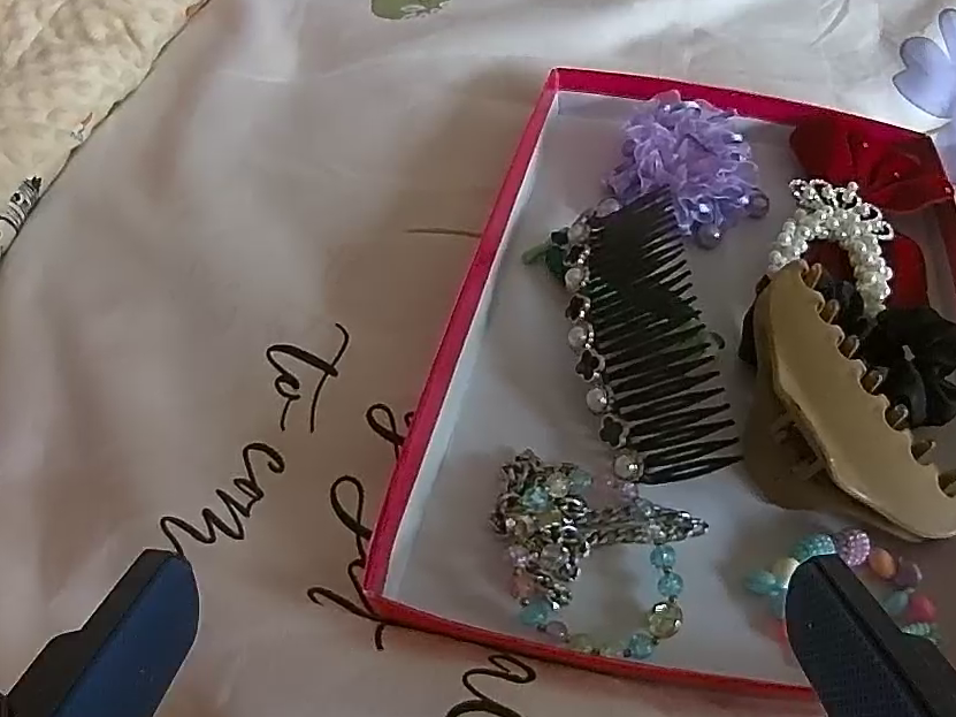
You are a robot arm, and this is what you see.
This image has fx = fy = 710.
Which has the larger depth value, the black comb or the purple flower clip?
The purple flower clip.
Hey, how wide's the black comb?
4.7 cm.
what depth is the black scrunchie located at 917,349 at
23.5 cm.
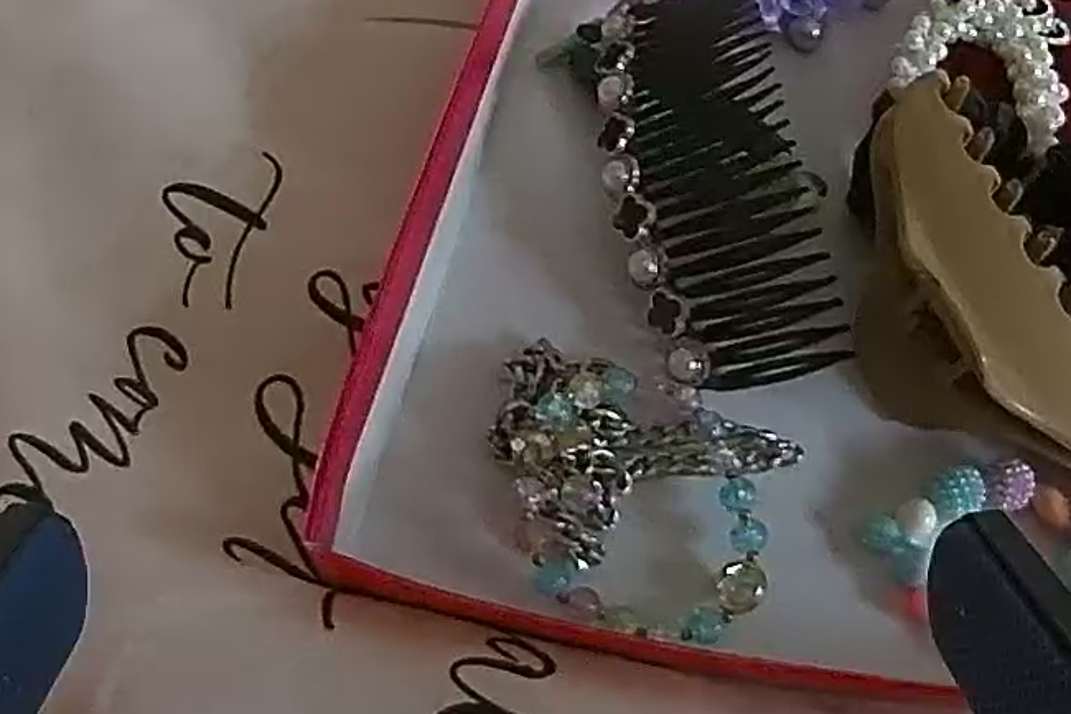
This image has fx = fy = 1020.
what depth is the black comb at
24.5 cm.
